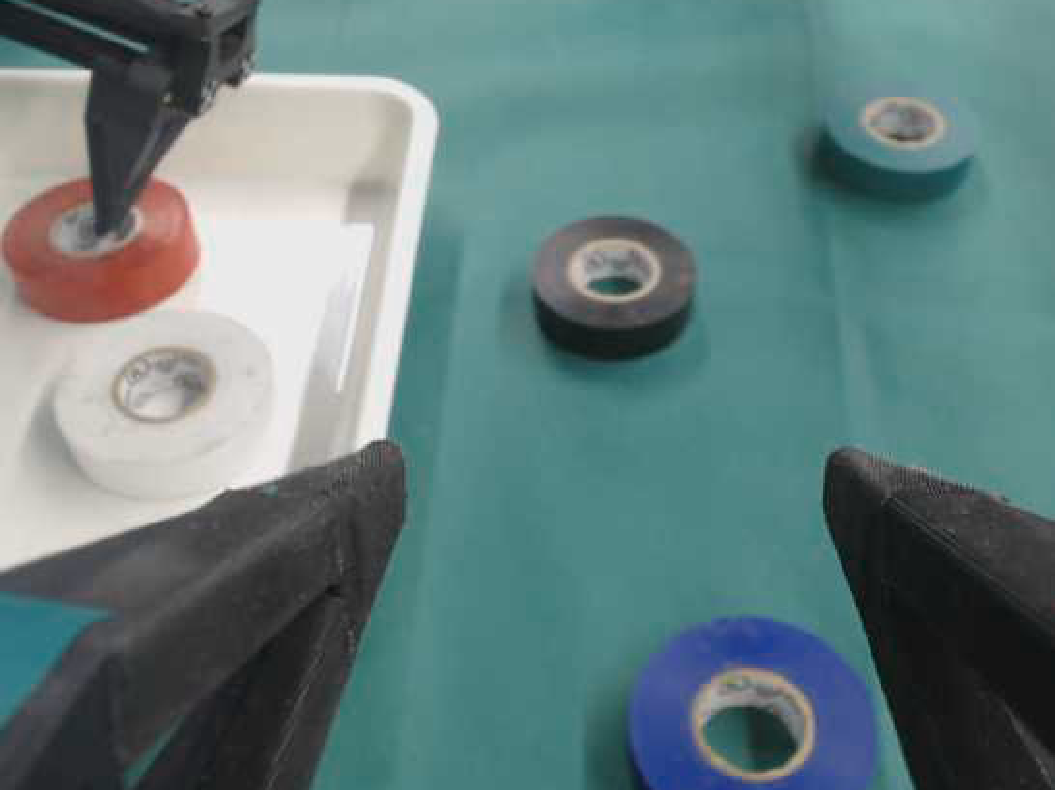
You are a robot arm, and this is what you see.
the white tape near x=165, y=402 span across (cm): 7.6
estimated depth of the orange-red tape roll near x=118, y=282 (cm): 48.4
distance between the white tape near x=165, y=402 and the blue roll near x=769, y=667 (cm): 23.8
